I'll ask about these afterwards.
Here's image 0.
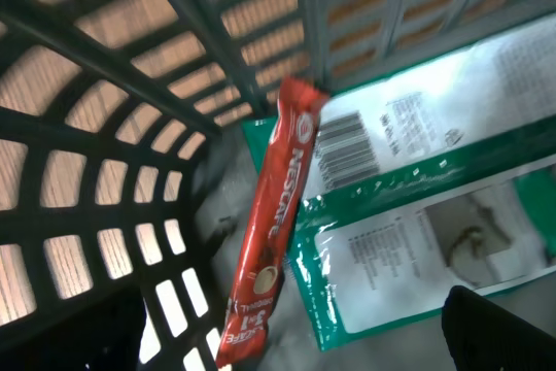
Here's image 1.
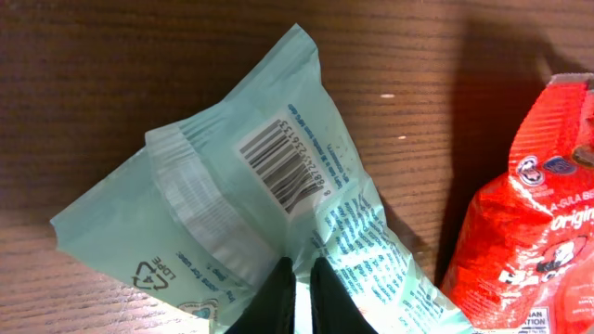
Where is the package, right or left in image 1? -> right
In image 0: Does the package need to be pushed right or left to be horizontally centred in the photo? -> left
